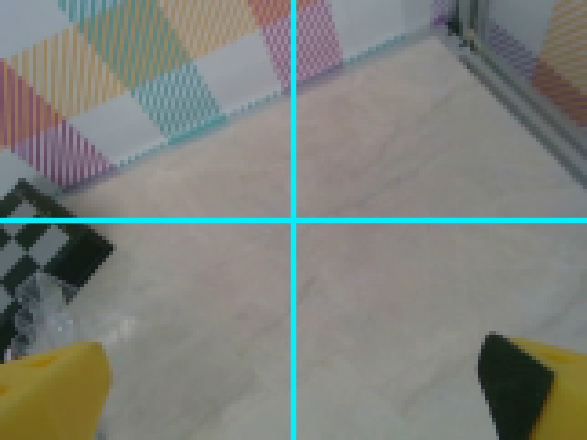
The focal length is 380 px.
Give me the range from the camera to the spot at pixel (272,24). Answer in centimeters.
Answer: Approximately 43.5 cm.
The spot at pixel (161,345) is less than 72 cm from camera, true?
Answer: Yes.
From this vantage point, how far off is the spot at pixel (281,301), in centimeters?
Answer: Approximately 34.0 cm.
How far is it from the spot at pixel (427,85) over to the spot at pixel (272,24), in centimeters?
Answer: Approximately 19.0 cm.
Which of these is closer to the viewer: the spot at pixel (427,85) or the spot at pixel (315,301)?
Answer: The spot at pixel (315,301).
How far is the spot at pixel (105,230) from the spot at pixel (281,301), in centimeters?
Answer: Approximately 25.0 cm.
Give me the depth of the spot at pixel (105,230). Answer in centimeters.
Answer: Approximately 45.2 cm.
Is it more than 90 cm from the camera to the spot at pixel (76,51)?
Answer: No.
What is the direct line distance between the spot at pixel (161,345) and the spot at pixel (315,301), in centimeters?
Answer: Approximately 15.0 cm.
